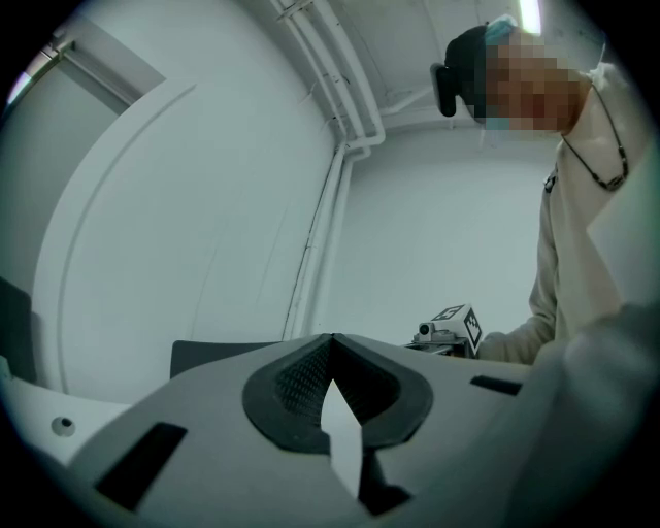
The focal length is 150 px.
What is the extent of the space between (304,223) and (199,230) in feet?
2.223

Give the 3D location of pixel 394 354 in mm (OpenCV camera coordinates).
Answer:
(36, 53, 76)

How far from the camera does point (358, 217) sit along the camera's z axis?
135.1 cm

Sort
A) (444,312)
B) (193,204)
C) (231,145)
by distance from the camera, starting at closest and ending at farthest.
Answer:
(444,312)
(193,204)
(231,145)

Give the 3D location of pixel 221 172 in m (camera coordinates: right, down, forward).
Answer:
(-0.456, -0.366, 0.521)

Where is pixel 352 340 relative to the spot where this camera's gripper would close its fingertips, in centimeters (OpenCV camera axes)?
(0.6, 0.1, -1.3)

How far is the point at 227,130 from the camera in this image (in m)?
0.498

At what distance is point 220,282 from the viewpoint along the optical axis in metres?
0.555

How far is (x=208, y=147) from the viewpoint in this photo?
0.448 metres

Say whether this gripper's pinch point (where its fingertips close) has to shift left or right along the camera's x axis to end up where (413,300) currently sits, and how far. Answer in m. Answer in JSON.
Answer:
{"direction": "right", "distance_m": 0.536}

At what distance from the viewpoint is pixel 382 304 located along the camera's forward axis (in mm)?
1005

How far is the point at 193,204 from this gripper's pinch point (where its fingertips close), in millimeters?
658

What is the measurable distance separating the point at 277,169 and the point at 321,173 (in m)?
0.516

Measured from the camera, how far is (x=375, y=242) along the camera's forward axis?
1.197 metres

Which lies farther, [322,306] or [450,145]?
[450,145]

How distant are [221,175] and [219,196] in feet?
0.300

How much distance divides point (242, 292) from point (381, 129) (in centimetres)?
172.4

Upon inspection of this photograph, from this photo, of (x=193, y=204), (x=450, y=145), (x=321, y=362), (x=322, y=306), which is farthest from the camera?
(x=450, y=145)

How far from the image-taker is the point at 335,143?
55.68 inches

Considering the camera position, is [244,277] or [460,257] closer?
[244,277]

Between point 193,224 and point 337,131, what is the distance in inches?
63.99

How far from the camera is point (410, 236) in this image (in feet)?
3.642

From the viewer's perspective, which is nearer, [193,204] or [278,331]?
[193,204]

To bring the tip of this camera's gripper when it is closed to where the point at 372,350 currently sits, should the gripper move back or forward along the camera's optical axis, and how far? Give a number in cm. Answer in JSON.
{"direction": "back", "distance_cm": 2.7}

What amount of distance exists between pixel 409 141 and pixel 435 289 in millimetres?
1777

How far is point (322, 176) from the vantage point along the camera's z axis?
1235mm

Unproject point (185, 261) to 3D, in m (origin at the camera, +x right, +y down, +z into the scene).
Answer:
(-0.511, 0.004, 0.430)
